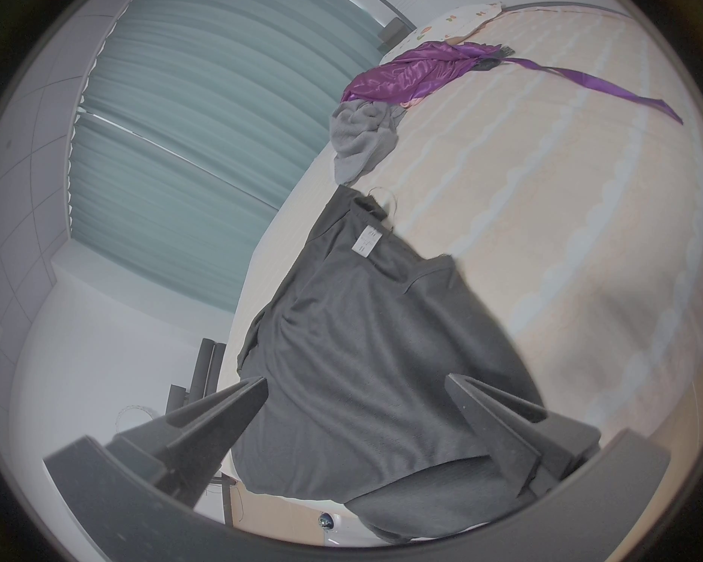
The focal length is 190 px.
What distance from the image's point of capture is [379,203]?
0.278 metres

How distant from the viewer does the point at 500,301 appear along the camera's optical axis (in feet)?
0.373

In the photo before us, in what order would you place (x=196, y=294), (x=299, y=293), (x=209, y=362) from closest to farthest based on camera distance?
(x=299, y=293)
(x=209, y=362)
(x=196, y=294)

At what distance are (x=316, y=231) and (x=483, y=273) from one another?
1.000 ft

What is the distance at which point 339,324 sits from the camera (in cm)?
22.9

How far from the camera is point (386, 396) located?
0.142 m

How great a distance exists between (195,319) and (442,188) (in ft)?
9.290

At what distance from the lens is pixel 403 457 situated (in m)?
0.106

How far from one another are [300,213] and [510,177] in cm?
65.8

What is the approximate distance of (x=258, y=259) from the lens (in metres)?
1.088

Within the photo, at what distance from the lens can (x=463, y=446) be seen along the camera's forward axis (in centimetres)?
8.4

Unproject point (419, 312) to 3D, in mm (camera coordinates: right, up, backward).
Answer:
(55, -26, -152)

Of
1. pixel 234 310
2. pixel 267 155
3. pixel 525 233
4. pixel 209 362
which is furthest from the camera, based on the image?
pixel 234 310

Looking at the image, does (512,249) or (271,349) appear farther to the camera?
(271,349)

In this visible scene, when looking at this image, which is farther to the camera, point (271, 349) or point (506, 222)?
point (271, 349)

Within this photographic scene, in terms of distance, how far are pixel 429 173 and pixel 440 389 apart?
23.9 cm

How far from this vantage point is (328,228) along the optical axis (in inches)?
13.84

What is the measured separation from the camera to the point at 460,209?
0.167 meters

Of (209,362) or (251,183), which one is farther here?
(209,362)

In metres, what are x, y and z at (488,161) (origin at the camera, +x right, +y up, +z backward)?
(0.139, 0.122, -0.154)

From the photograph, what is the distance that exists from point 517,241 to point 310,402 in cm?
26.5

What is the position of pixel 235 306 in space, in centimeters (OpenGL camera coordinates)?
(-158.3, -34.6, -241.5)

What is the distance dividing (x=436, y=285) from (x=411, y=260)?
46 mm
